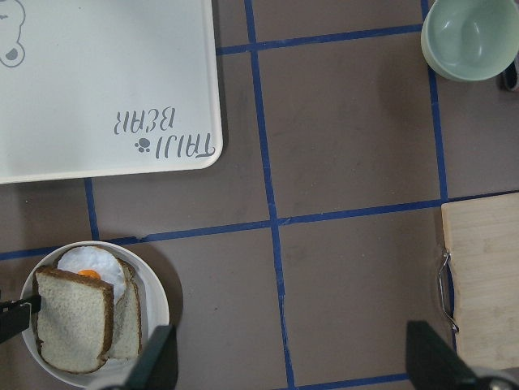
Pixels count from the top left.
Projected onto the approach axis, the distance from the fingertips to the plate at [154, 309] comes to 35 cm.
From the end effector fingertips to the bread at [75, 322] it is 43 cm.
Measured left/right from the fingertips, the plate at [154, 309] sits 16 cm to the left.
